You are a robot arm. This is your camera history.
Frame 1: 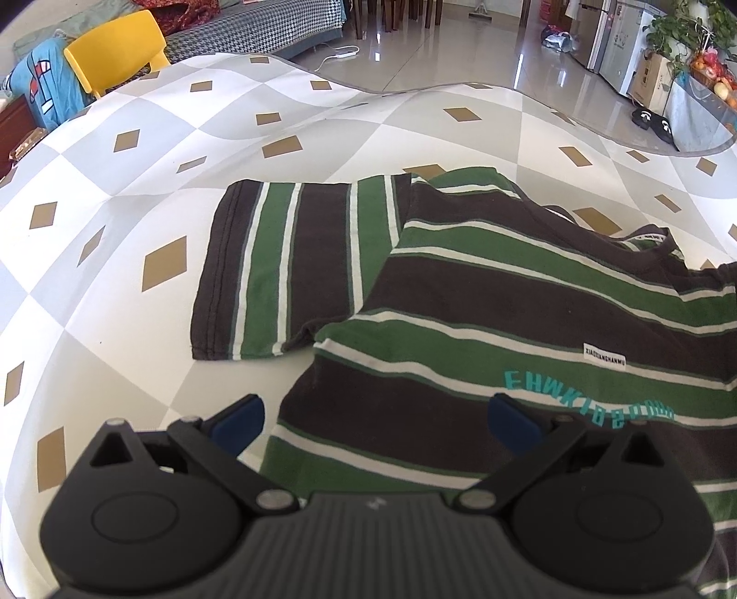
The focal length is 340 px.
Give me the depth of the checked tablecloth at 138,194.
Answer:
About 35.0 centimetres
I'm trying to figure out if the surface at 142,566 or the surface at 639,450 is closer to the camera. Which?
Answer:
The surface at 142,566
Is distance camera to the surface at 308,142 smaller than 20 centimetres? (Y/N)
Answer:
N
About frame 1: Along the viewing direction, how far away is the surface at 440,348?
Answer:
About 19.3 centimetres
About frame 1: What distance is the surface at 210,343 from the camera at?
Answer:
About 20.2 centimetres
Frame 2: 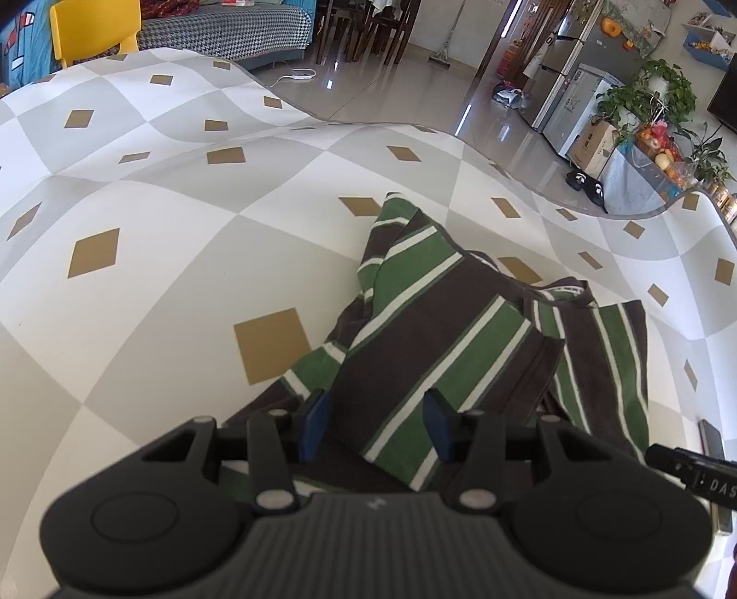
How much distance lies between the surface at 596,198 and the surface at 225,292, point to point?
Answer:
About 199.1 centimetres
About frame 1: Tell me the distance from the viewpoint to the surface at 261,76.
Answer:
About 56.0 centimetres
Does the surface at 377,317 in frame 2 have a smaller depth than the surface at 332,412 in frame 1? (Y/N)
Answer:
N
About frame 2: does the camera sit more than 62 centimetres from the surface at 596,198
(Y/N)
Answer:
Y
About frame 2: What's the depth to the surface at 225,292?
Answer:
About 21.5 centimetres
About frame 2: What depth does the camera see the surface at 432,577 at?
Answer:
About 4.1 centimetres
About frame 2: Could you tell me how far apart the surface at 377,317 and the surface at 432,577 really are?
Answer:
About 17.4 centimetres
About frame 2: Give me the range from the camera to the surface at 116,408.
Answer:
About 14.7 centimetres
